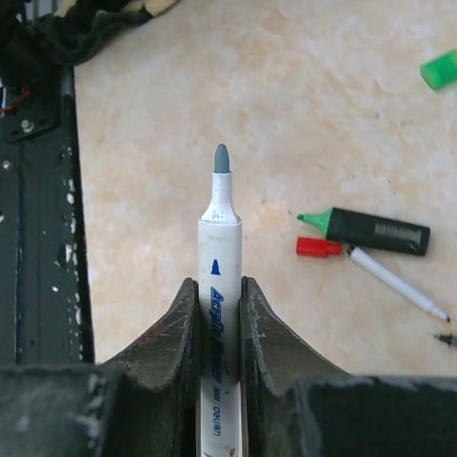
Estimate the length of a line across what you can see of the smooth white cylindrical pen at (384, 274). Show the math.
Actual span ~ 8.4 cm
Opposite edges: (348, 249), (449, 321)
Apparent span = sqrt((449 - 348)**2 + (321 - 249)**2) = 124 px
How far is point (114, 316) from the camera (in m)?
0.355
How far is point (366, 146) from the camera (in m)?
0.354
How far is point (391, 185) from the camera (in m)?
0.335
